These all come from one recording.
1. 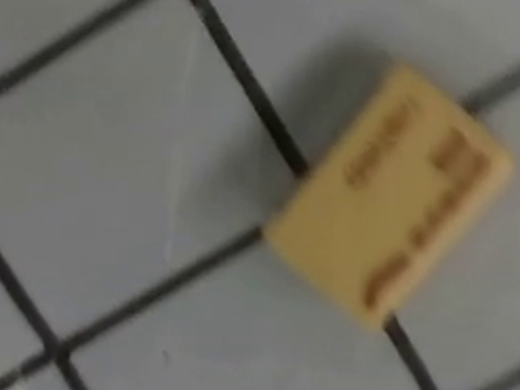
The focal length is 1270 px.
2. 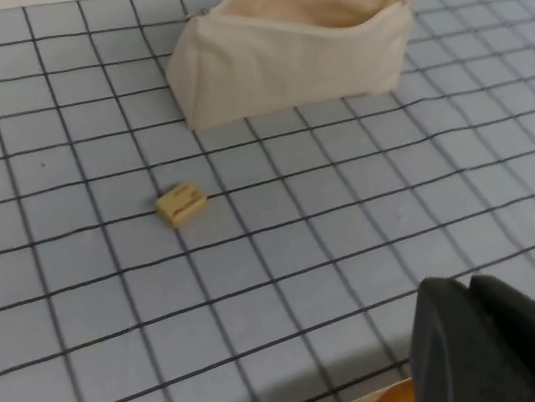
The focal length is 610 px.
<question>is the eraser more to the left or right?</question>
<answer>Left.</answer>
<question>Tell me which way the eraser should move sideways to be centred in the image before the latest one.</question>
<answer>Left.</answer>
